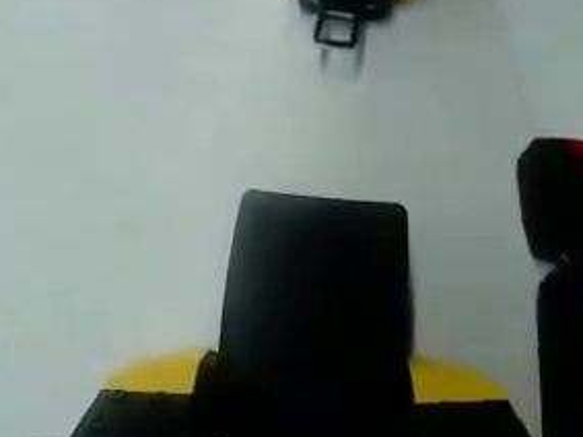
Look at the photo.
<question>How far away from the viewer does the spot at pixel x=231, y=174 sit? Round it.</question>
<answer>17 centimetres</answer>
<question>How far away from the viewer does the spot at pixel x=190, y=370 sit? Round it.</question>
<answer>10 centimetres</answer>
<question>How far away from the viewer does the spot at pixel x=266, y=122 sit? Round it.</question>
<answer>18 centimetres</answer>
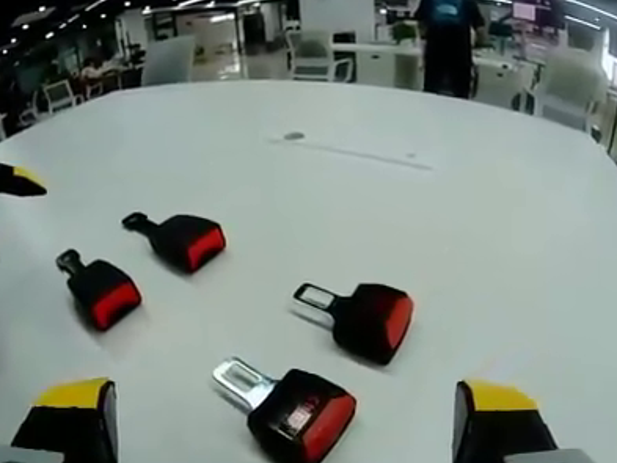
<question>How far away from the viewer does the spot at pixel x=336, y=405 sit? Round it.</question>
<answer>16 centimetres</answer>
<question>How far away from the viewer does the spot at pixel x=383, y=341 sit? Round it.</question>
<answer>21 centimetres</answer>
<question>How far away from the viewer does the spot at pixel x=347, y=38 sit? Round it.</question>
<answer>360 centimetres</answer>
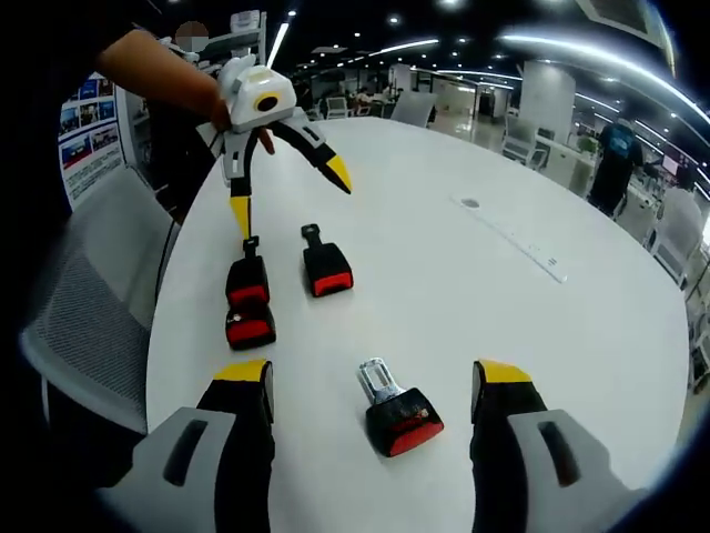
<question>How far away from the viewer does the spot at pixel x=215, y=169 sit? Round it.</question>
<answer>74 centimetres</answer>
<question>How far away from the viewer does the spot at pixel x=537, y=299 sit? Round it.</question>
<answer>25 centimetres</answer>
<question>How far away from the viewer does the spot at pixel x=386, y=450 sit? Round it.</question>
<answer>13 centimetres</answer>
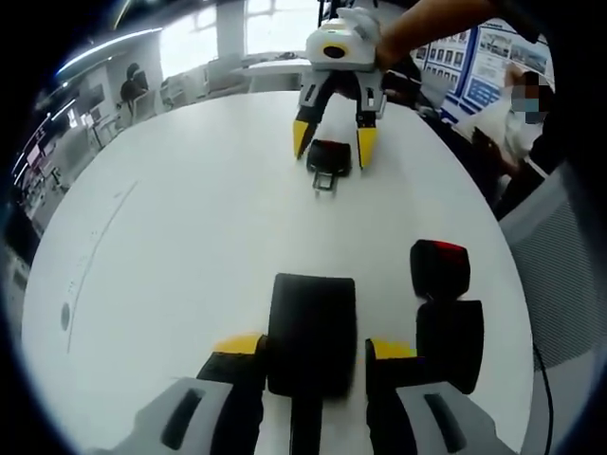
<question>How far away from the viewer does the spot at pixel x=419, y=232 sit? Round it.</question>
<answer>18 centimetres</answer>
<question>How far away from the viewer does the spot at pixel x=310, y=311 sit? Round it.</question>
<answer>11 centimetres</answer>
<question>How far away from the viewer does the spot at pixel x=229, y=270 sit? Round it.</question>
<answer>15 centimetres</answer>
